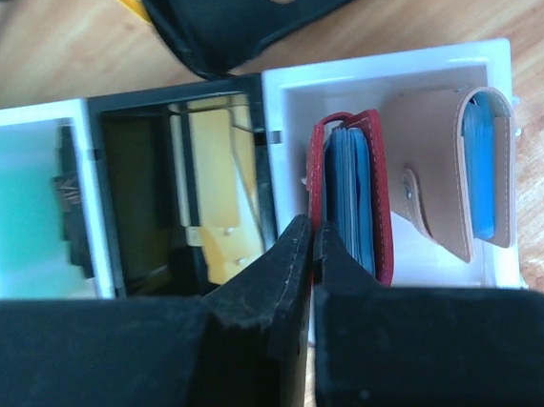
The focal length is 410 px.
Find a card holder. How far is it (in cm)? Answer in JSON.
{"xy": [428, 158], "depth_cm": 19.5}
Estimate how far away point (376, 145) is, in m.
0.143
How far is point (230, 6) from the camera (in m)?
0.228
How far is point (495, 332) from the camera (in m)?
0.032
